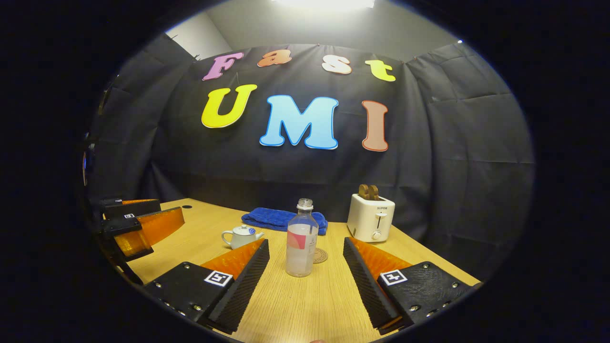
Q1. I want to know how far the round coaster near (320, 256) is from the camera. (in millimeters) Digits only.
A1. 355

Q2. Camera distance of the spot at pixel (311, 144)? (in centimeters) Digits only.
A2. 68.1

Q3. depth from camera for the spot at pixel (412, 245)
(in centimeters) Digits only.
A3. 37.6

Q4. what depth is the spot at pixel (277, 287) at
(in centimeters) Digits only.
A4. 21.1

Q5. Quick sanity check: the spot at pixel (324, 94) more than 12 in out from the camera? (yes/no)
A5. yes

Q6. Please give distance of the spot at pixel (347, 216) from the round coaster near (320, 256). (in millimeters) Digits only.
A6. 356

